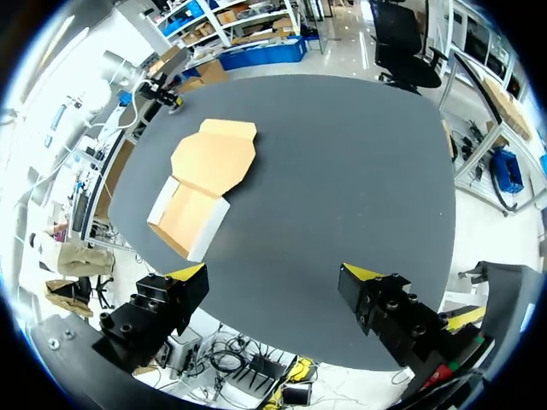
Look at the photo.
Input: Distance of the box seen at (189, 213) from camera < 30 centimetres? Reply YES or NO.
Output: NO
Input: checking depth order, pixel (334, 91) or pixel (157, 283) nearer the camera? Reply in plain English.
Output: Measured from the camera, the closer of pixel (334, 91) and pixel (157, 283) is pixel (157, 283).
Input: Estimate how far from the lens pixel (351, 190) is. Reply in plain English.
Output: The distance from the camera to pixel (351, 190) comes out to 30.8 centimetres.
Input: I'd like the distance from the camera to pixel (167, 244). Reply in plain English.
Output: The estimated depth of pixel (167, 244) from the camera is 39.0 centimetres.
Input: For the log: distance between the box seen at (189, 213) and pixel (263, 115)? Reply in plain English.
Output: The real-world distance between the box seen at (189, 213) and pixel (263, 115) is approximately 31.5 centimetres.
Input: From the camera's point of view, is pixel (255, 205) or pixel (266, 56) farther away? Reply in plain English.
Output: Depth comparison of pixel (266, 56) and pixel (255, 205): the farther is pixel (266, 56).
